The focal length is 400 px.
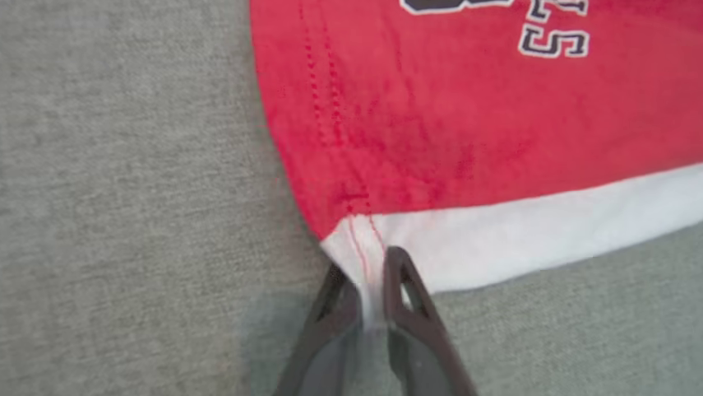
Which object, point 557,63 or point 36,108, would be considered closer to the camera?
point 36,108

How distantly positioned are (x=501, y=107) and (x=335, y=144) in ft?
0.160

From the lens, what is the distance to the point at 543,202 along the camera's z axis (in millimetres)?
115

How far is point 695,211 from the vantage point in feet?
0.412

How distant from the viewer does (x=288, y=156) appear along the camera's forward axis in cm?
10.3

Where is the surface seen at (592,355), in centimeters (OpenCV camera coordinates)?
(7.5, 4.9, 11.6)

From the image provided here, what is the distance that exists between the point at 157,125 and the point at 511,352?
11.1 cm

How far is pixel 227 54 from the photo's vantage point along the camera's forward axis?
0.107 meters

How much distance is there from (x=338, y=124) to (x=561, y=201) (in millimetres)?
70

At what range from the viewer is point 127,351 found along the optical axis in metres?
0.089

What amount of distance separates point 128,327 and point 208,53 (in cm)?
6.8

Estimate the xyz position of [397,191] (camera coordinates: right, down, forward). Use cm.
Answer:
(1.2, -0.2, 10.7)

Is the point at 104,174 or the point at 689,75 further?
the point at 689,75

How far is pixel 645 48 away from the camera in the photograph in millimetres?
125

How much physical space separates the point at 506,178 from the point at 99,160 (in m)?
0.102

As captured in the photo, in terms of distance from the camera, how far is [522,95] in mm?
115

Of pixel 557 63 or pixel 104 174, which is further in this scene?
pixel 557 63

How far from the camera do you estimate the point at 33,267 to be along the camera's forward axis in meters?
0.089

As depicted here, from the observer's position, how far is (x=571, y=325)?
0.116 m

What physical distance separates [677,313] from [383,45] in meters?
0.131

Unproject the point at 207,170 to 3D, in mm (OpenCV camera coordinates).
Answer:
(-34, -6, 100)
